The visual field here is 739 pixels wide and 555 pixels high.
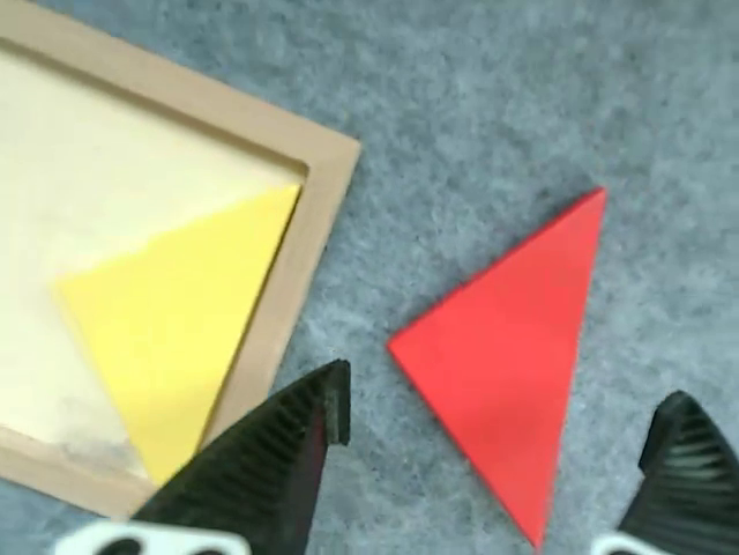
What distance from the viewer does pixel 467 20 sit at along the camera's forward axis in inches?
5.09

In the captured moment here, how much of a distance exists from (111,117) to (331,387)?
89 millimetres

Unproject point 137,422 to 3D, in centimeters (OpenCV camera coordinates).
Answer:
(-6.5, 3.8, 13.9)

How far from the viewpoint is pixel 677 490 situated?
83 mm

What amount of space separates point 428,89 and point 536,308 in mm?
62

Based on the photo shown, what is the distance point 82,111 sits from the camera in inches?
5.23

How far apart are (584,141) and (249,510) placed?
11.5 centimetres

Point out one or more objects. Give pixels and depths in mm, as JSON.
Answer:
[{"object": "red triangle", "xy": [508, 335], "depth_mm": 135}, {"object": "wooden tray", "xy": [295, 260], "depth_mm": 134}]

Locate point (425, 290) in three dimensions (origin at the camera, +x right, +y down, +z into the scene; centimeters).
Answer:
(1.2, 0.3, 14.3)

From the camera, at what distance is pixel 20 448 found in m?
0.147

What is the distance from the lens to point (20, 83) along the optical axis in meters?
0.132

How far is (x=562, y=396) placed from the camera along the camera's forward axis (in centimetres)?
13.6

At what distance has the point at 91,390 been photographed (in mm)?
146

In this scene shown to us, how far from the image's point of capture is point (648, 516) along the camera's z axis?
79mm

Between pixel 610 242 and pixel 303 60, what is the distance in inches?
3.66
